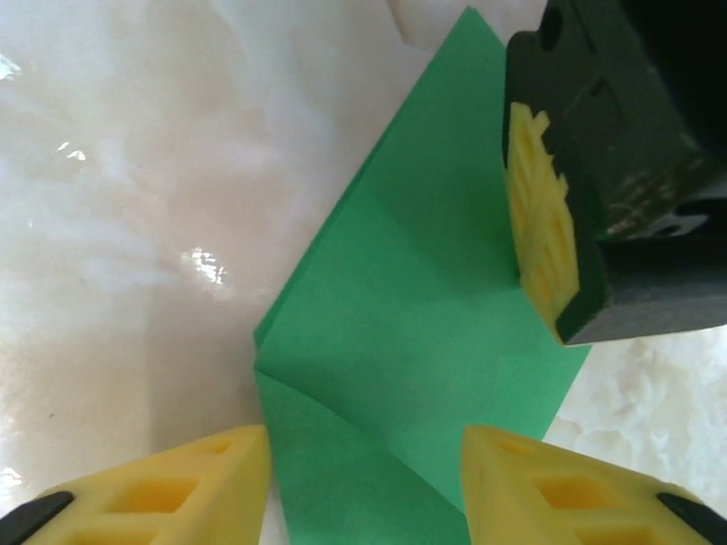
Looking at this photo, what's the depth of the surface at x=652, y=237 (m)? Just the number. 0.061
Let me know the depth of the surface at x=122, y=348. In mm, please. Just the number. 85
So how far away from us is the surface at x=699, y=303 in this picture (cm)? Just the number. 6.4
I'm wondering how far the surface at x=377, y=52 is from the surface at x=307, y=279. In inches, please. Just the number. 2.1
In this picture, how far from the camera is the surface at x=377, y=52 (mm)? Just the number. 98
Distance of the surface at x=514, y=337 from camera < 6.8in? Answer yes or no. yes
